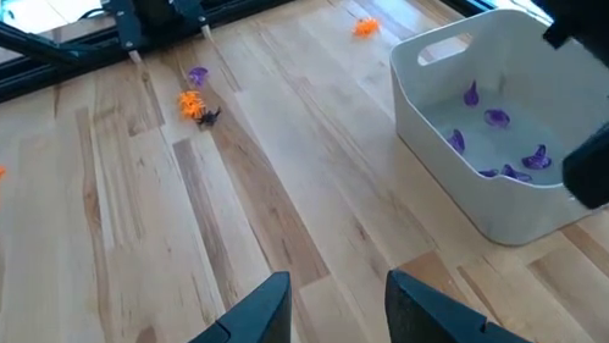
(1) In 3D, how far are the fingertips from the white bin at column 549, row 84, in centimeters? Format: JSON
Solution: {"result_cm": 35.2}
